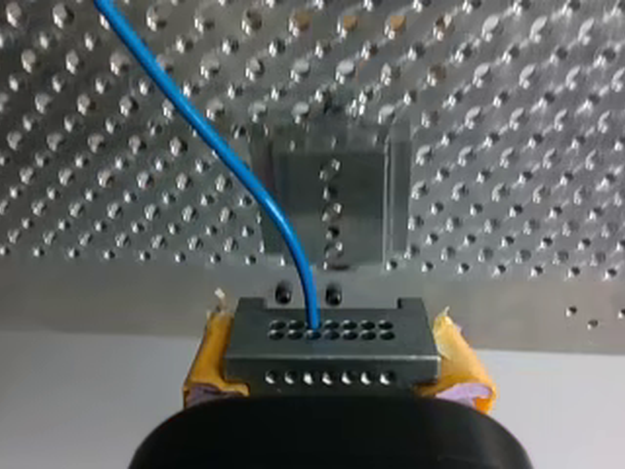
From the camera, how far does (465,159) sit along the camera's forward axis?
0.319m

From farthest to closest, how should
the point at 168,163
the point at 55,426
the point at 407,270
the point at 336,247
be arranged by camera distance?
the point at 55,426
the point at 407,270
the point at 168,163
the point at 336,247

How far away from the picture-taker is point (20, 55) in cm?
30.1

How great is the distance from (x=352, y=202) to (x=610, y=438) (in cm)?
34.4

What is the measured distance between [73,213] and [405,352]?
0.967 feet

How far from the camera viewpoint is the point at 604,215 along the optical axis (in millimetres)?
339

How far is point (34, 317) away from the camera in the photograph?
0.417 meters

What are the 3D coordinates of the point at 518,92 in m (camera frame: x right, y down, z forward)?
(0.105, -0.072, 0.301)

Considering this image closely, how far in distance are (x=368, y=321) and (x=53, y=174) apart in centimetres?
27.5

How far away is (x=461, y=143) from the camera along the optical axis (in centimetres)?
31.5

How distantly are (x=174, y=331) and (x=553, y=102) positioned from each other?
0.281 metres

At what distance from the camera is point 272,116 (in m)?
0.314

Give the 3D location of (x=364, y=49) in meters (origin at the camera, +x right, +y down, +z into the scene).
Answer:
(0.025, -0.091, 0.292)

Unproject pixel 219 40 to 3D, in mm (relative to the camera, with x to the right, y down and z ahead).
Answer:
(-45, -95, 293)

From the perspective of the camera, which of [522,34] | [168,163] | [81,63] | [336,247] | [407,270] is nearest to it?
[336,247]

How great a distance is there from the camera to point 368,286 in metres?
0.363

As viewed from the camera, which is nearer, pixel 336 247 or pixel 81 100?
pixel 336 247

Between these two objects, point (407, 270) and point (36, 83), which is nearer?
point (36, 83)

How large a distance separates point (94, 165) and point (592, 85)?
270 mm

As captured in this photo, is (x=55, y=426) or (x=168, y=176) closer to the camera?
(x=168, y=176)

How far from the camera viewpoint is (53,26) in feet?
0.960

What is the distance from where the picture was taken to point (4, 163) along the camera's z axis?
34.1 centimetres

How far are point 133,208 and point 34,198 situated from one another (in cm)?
5.9
